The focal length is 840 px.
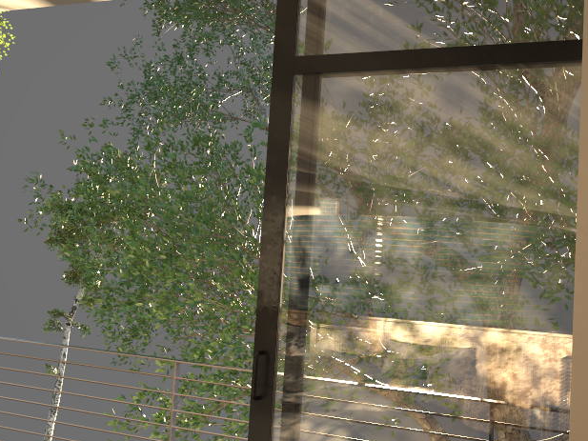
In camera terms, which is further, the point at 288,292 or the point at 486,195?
the point at 288,292

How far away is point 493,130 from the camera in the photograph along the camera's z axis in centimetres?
265

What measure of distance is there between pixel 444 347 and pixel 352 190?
607 mm

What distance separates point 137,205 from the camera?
78.5 feet

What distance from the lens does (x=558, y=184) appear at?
2.55 m

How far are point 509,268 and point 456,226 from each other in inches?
8.4

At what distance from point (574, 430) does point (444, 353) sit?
0.45 meters

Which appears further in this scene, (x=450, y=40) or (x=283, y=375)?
(x=283, y=375)

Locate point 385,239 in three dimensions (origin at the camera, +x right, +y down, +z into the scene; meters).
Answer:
(0.30, 0.06, 2.79)

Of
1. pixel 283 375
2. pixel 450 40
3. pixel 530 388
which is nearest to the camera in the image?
pixel 530 388

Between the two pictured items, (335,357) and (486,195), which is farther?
(335,357)

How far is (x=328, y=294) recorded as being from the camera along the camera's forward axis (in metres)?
2.88

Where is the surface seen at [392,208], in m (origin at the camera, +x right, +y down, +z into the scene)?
(0.33, -0.04, 2.79)

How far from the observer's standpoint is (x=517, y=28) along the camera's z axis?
104 inches

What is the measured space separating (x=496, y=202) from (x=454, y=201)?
0.14m

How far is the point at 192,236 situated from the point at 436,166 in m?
6.01

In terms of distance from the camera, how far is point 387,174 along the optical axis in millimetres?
2808

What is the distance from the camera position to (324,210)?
291cm

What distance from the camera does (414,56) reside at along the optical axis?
279 cm

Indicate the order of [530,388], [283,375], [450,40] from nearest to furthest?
[530,388] → [450,40] → [283,375]

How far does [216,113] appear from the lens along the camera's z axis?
10.5 m

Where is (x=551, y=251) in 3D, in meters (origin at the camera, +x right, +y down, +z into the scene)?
(0.78, 0.10, 2.54)

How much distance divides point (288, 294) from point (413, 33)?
991 mm
